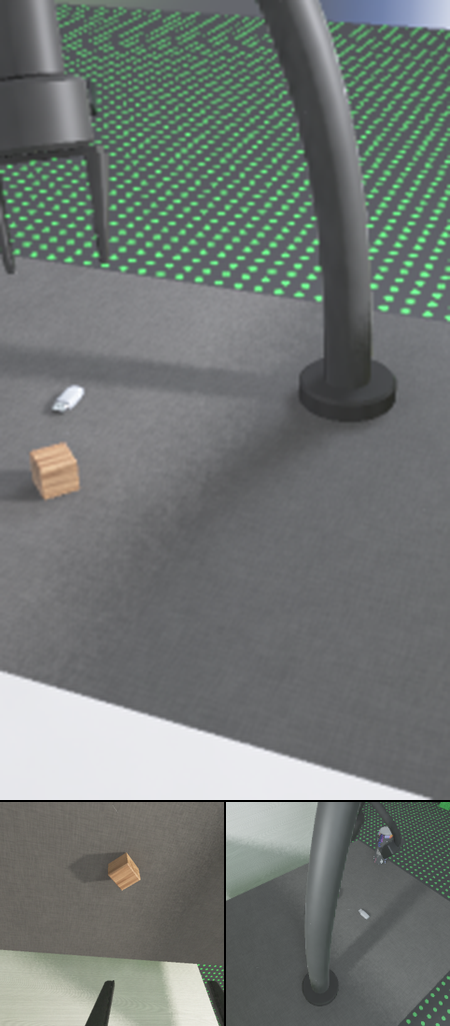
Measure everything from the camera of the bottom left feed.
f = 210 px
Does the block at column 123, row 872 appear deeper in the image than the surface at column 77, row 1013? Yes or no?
No.
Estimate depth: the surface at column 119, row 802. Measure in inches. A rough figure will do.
About 9 in.
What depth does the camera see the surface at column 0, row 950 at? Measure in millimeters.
About 749 mm.
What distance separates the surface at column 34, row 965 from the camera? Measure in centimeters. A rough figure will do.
About 73 cm.
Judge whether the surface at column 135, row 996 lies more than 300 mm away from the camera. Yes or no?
Yes.
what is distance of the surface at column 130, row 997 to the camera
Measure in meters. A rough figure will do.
About 0.70 m.
